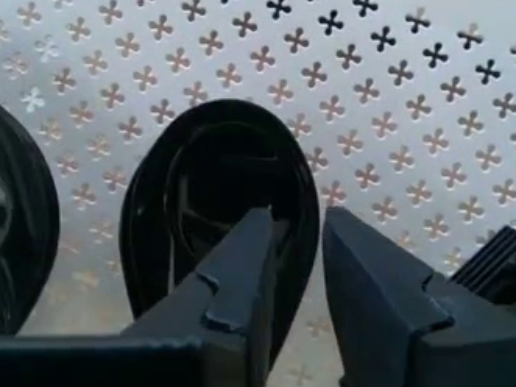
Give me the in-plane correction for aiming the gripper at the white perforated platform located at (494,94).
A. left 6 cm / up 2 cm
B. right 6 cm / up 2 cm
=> B
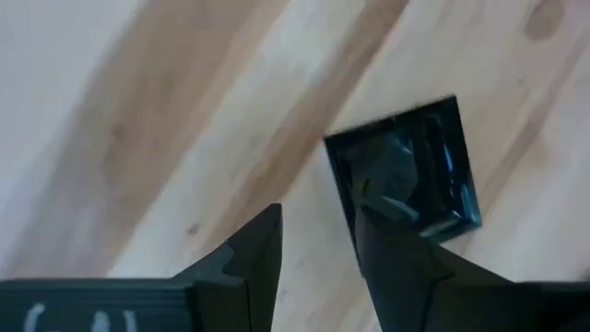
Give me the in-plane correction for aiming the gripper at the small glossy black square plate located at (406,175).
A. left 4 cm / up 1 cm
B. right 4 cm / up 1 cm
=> B
